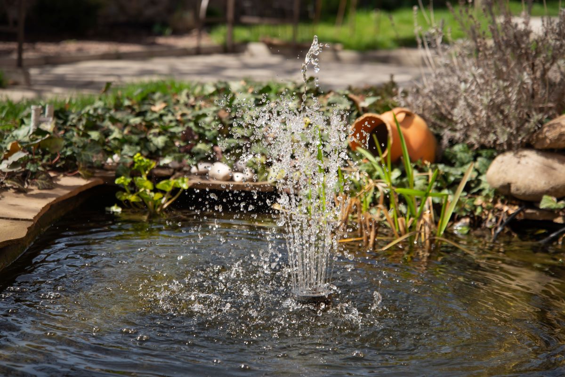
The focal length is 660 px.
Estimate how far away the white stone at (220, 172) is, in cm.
483.6
